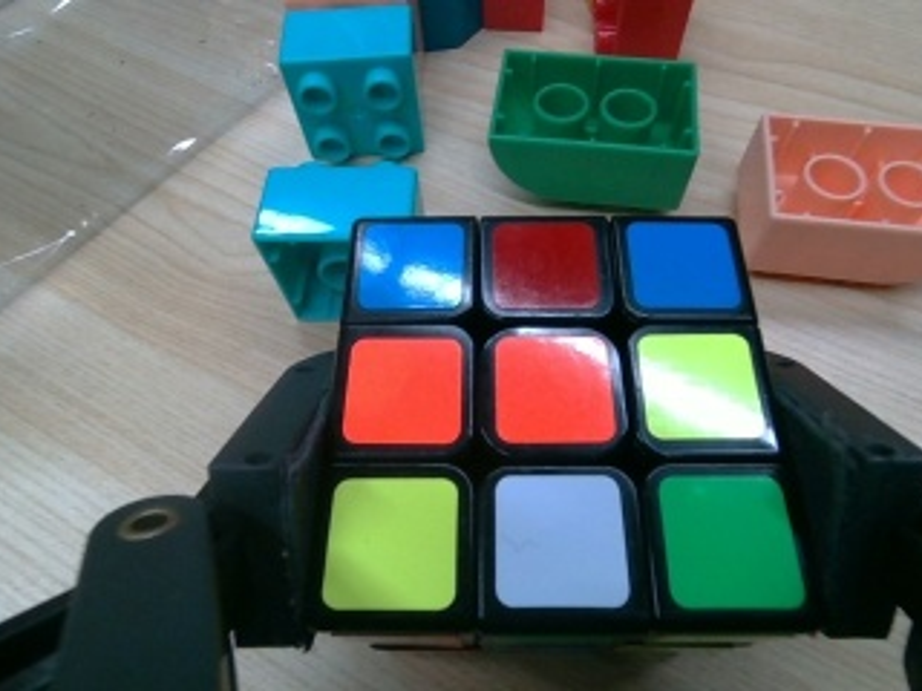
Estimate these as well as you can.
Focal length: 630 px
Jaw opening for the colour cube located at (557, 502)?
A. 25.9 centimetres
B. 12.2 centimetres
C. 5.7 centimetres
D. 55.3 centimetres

C

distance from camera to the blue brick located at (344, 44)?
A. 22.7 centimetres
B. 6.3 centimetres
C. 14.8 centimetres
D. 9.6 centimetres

C

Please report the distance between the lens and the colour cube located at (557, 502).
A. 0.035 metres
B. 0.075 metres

B

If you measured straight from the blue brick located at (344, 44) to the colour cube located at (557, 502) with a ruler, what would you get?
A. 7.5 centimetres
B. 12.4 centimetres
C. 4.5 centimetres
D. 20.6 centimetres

B

